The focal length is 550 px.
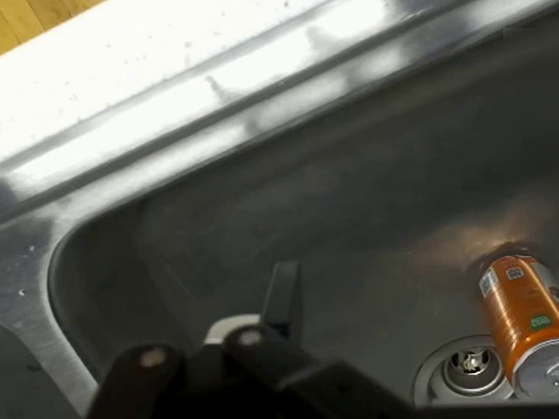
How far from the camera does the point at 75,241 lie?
0.302m

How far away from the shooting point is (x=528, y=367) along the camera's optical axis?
309 millimetres

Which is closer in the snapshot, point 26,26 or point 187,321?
point 187,321

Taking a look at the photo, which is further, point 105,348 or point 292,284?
point 105,348

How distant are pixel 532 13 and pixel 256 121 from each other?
0.429 ft

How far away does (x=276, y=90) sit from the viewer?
249 millimetres

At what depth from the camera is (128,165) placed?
0.274m

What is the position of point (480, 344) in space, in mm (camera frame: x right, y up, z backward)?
(163, -110, -431)

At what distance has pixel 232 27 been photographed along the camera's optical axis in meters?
0.243

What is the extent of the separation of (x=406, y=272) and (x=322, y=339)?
8.9 cm

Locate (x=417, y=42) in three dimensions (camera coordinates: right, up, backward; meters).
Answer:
(0.060, 0.073, -0.235)

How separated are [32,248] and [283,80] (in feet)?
0.509

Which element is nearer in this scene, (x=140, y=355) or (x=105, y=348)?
(x=140, y=355)

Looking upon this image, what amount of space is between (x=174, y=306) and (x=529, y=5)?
31.0 centimetres

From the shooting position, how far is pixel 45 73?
10.29 inches

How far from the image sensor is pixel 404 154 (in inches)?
14.90

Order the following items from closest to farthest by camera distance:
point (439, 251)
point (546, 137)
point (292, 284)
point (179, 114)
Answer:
point (292, 284), point (179, 114), point (546, 137), point (439, 251)

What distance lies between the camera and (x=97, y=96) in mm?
261

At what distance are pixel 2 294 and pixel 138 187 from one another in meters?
0.095

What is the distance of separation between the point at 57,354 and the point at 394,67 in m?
0.233

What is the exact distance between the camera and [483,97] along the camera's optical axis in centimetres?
35.8

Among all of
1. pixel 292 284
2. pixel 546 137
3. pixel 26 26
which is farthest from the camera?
pixel 26 26

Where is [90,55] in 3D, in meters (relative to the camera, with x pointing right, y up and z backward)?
(-0.082, 0.068, -0.256)
